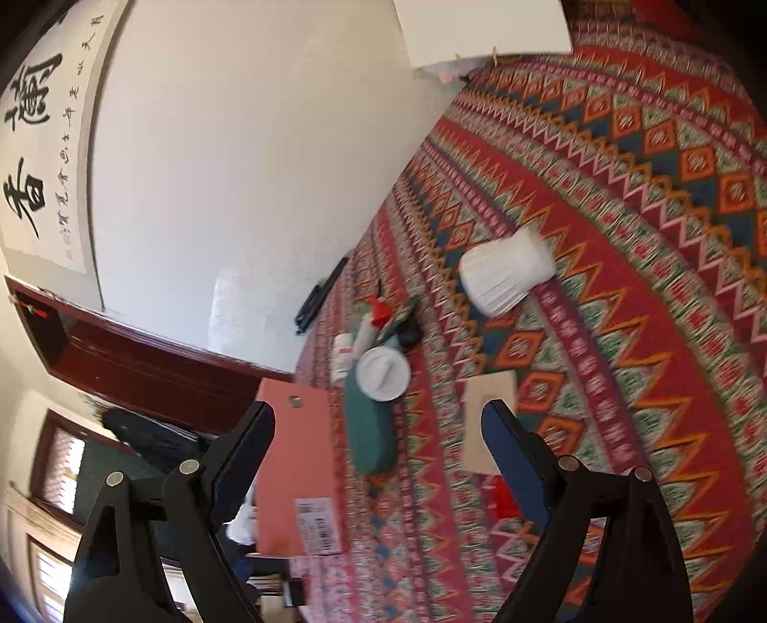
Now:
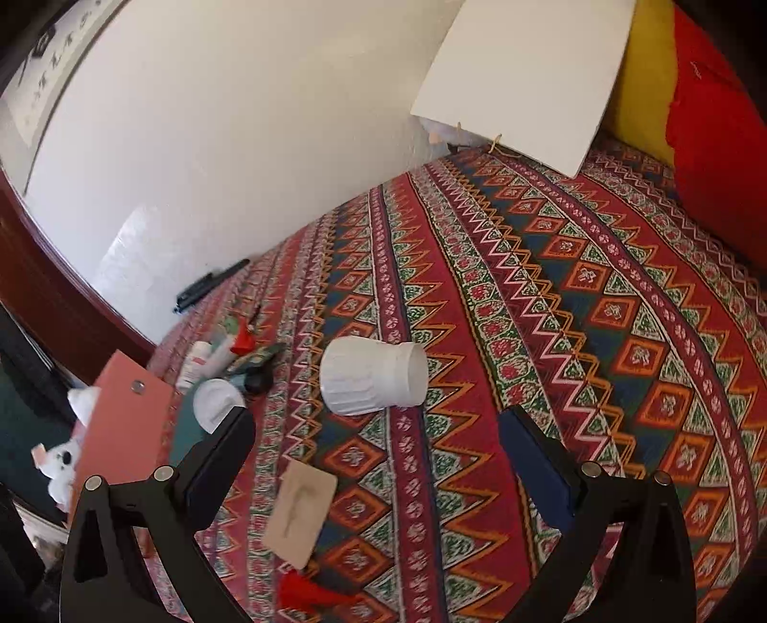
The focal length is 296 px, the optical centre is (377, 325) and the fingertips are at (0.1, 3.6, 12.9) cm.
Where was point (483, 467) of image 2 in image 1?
[624, 300]
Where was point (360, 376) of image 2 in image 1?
[499, 269]
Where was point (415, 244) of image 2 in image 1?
[485, 163]
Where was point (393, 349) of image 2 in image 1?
[515, 240]
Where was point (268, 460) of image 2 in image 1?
[444, 393]
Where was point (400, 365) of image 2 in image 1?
[524, 247]
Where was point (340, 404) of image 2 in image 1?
[492, 301]
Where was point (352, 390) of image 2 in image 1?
[497, 284]
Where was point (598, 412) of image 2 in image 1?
[688, 218]
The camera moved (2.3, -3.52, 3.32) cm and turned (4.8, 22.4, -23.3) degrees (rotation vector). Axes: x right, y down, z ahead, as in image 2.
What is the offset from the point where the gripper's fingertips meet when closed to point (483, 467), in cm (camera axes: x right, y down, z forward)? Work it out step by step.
Match in image 1: (624, 300)
Lens distortion: large, but it mostly cancels out here
Corrected for the turn = (624, 300) rotated by (-4.8, -22.4, 23.3) degrees = (461, 387)
Shift in y = 387 - 467 = -80 px
Pixels from centre = 387 - 325 = 62 px
Depth = (focal length * move down - pixels from centre * move ahead) / shift = (296 * (-3.52) - 62 * 3.32) / (-80) = (-1041.92 - 205.84) / (-80) = -1247.76 / (-80) = 15.6 cm
Right of the camera ~ 6.4 cm
Down from the camera ~ 8.6 cm
Offset = (right, down, depth) - fingertips = (6.4, 8.6, 15.6) - (0.1, 3.6, 12.9) = (6.3, 5.0, 2.7) cm
Would the fingertips close on that exact spot? no
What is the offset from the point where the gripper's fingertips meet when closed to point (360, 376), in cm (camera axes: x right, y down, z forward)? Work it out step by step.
Match in image 1: (499, 269)
Lens distortion: small
Corrected for the turn = (499, 269) rotated by (-4.8, -22.4, 23.3) degrees = (385, 323)
Shift in y = 323 - 376 = -53 px
Pixels from centre = 323 - 325 = -2 px
Depth = (focal length * move down - pixels from centre * move ahead) / shift = (296 * (-3.52) - (-2) * 3.32) / (-53) = (-1041.92 - (-6.64)) / (-53) = -1035.28 / (-53) = 19.5 cm
Right of the camera = (x - centre x) * depth / focal length = (360 - 377) * 19.5 / 296 = -1.1 cm
Down from the camera = (y - centre y) * depth / focal length = (376 - 325) * 19.5 / 296 = 3.4 cm
Offset = (right, down, depth) - fingertips = (-1.1, 3.4, 19.5) - (0.1, 3.6, 12.9) = (-1.2, -0.2, 6.6) cm
Would the fingertips close on that exact spot? no
